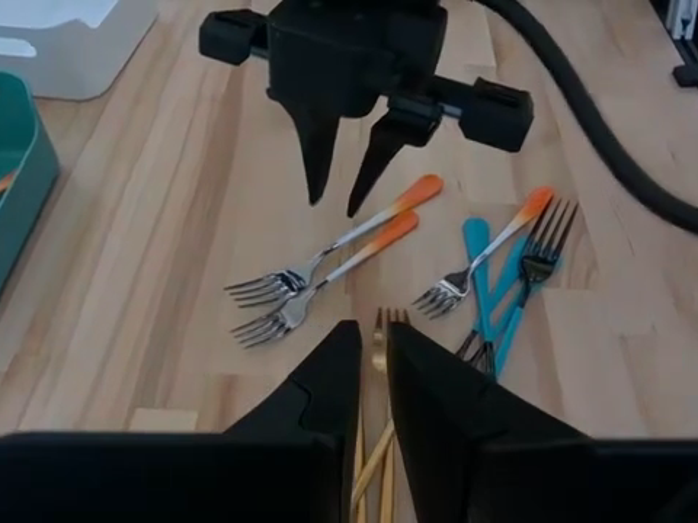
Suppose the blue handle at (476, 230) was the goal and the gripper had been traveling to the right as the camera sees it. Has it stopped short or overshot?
stopped short

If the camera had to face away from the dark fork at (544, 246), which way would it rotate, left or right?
left

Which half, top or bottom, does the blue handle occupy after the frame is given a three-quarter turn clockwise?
top

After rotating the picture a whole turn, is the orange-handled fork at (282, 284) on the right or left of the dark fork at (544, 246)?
left

